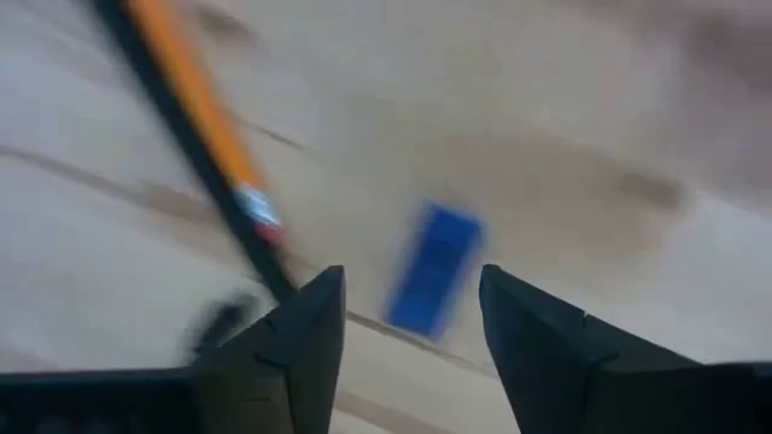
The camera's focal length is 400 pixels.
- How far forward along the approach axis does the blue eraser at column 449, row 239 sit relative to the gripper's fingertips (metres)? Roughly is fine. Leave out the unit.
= 0.03
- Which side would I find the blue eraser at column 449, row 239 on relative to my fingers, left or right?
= right
